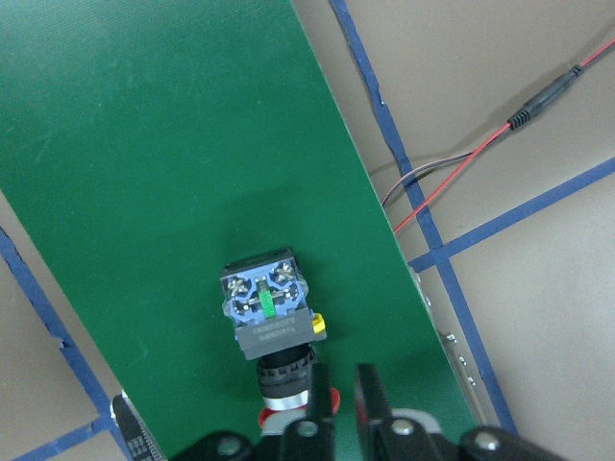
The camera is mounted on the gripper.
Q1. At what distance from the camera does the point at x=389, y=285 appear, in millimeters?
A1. 221

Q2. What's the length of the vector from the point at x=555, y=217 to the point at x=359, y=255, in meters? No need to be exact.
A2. 0.17

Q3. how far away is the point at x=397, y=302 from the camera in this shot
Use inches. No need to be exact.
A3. 9

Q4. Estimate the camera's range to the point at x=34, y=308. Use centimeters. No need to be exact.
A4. 27

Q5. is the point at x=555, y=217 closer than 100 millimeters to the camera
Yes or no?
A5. No.

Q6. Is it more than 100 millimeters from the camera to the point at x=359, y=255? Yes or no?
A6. Yes.

